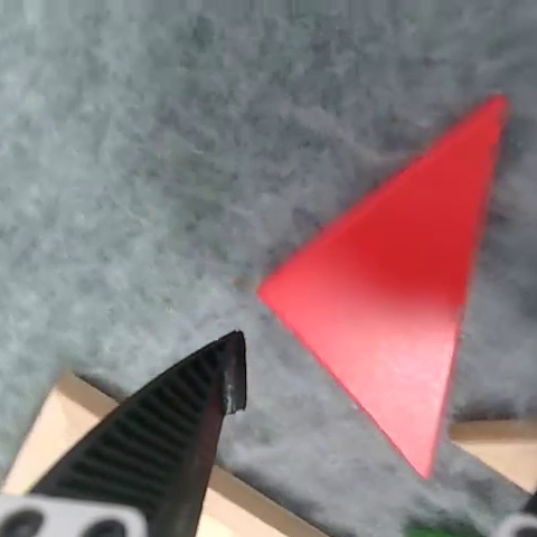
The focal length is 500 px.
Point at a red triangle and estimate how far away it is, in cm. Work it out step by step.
Position in the image: (373, 293)
Edges: (298, 251), (465, 286)
Apparent size = sqrt((465 - 298)^2 + (286 - 251)^2) = 171 px
Real size: about 3.9 cm
Distance = focal length * real size / apparent size = 500 * 3.9 / 171 = 11.4 cm
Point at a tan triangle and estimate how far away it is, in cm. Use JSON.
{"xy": [511, 446], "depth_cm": 12.0}
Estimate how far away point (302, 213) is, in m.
0.12
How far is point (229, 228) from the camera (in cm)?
12.9
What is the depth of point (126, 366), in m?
0.15
